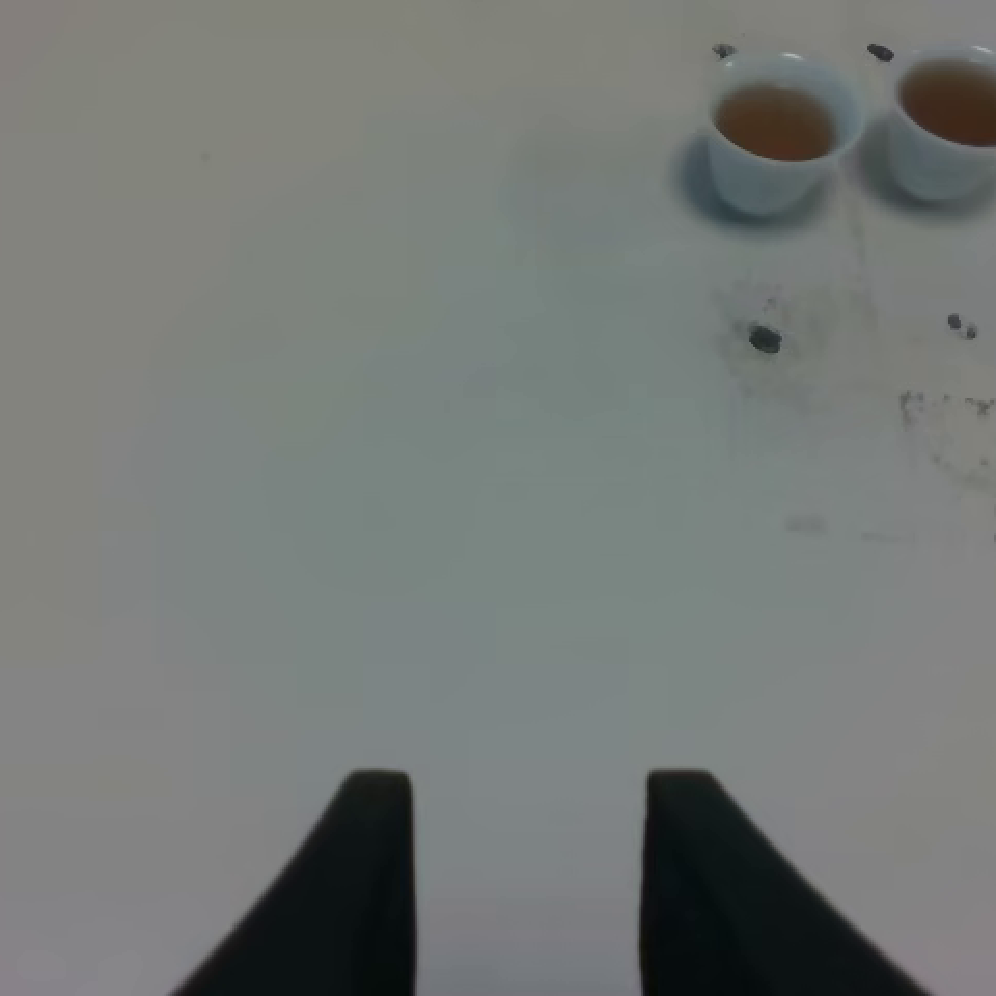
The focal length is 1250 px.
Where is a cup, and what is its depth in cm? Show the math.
Location: (760, 185)
Edge pixels: (785, 54), (785, 208)
Size in pixels = 208 - 54 = 154 px
Physical size ≈ 5.4 cm
Depth = focal length × physical size / size in pixels = 1250 × 5.4 / 154 = 43.8 cm
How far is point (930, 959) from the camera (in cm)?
34.0
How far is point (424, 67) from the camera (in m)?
0.501
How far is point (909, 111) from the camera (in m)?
0.469
